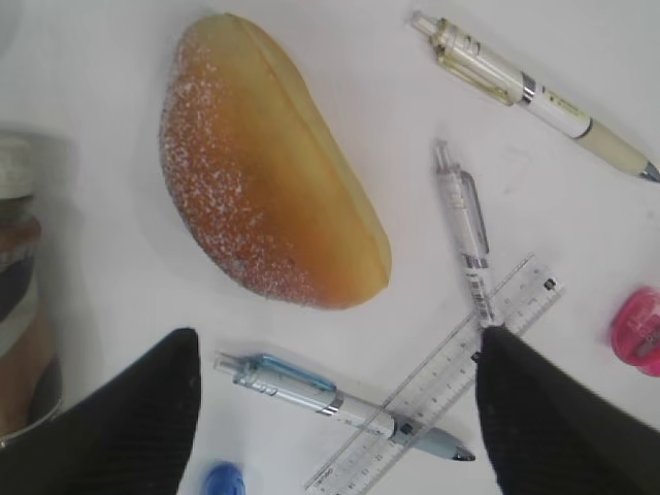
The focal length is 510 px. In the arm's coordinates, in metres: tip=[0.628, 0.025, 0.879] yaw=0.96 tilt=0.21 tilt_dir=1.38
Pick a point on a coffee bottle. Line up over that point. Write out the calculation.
Coffee bottle: at (20, 300)
Spot straight below the gripper: (308, 281)
Gap right in the picture ≈ -0.097 m
Gap up in the picture ≈ -0.008 m
Picture right, in the arm's axes = (cos(yaw), sin(yaw)) = (cos(0.96), sin(0.96)) = (0.574, 0.819)
Picture up, in the arm's axes = (-sin(yaw), cos(yaw)) = (-0.819, 0.574)
Move = gap right × picture right + gap up × picture up = -0.097 × (0.574, 0.819) + (-0.008) × (-0.819, 0.574) = (-0.049, -0.084) m
New position = tip + move = (0.628, 0.025) + (-0.049, -0.084) = (0.579, -0.059) m
Length of the move = √((-0.049)² + (-0.084)²) = 0.097 m
Lined up before moving (within 0.02 m)? 0.097 ≥ 0.02, so no
